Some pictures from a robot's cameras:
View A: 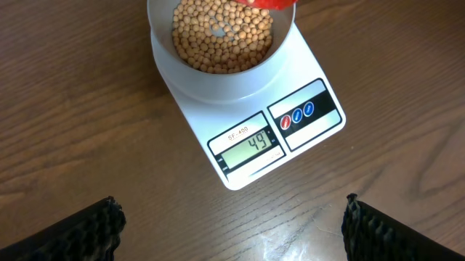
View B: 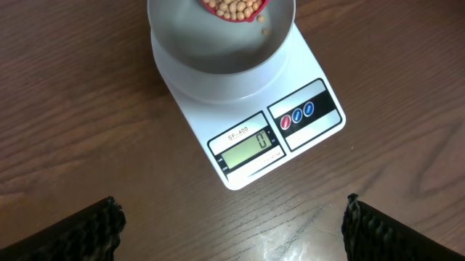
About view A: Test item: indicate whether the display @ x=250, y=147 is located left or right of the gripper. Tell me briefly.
I'm going with right.
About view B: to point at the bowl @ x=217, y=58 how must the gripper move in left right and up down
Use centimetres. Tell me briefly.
Needs 2 cm left and 3 cm up to point at the bowl @ x=217, y=58.
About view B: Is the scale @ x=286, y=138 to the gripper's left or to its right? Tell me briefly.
Right, judging by the image.
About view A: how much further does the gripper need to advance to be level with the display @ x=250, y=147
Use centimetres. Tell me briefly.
15 cm along the approach axis.
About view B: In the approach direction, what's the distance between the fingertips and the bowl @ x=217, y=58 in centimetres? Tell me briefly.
About 16 cm along the axis.
